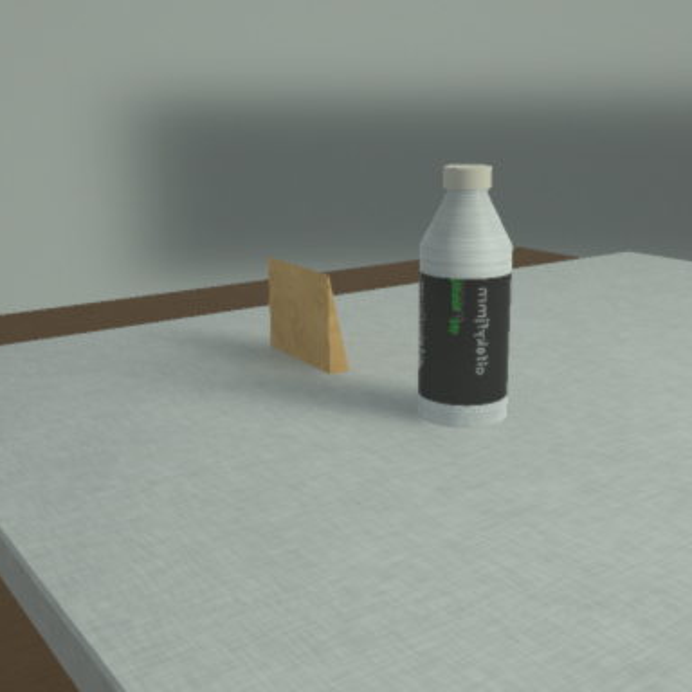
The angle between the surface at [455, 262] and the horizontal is 90°.
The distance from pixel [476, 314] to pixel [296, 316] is 8.3 in.
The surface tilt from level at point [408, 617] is 0°.
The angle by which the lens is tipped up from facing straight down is 75°.
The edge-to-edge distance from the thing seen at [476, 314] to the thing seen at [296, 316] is 3.9 in.
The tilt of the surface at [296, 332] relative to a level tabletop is 90°.
